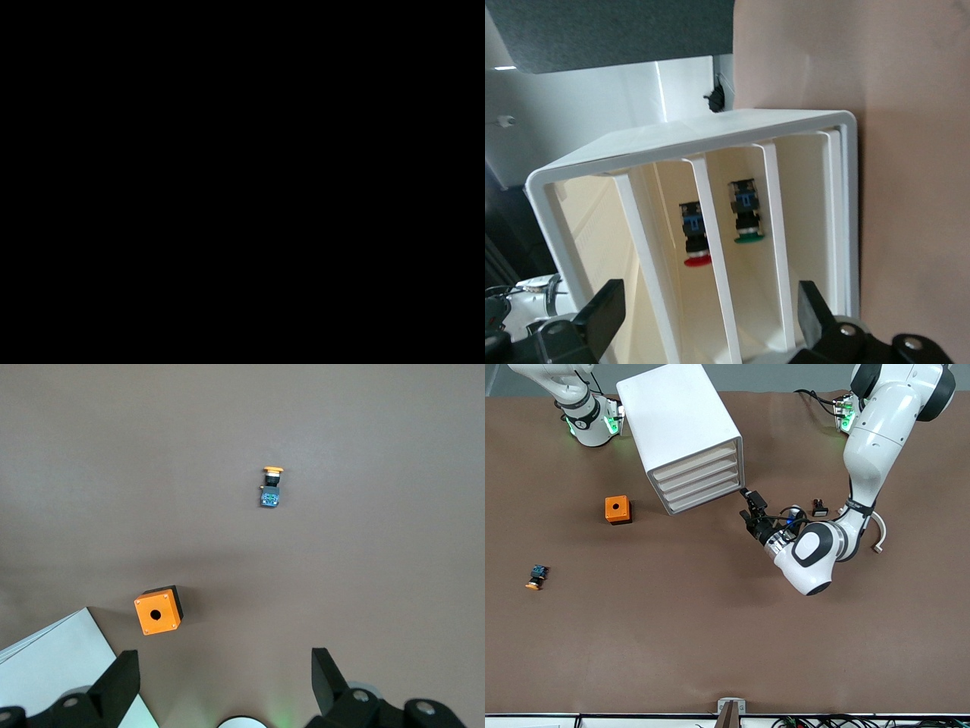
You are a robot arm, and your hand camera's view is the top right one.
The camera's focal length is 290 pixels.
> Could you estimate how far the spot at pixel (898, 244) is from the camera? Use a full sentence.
The range from the camera to the spot at pixel (898, 244) is 26.3 centimeters.
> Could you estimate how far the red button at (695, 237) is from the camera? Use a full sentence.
The range from the camera to the red button at (695, 237) is 35.0 centimeters.
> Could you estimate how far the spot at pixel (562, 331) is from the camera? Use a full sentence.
The range from the camera to the spot at pixel (562, 331) is 10.6 centimeters.
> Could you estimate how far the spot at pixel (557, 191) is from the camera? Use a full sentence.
The range from the camera to the spot at pixel (557, 191) is 25.0 centimeters.
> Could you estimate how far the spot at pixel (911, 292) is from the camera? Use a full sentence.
The range from the camera to the spot at pixel (911, 292) is 25.9 centimeters.
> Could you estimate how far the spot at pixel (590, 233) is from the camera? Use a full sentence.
The range from the camera to the spot at pixel (590, 233) is 31.7 centimeters.
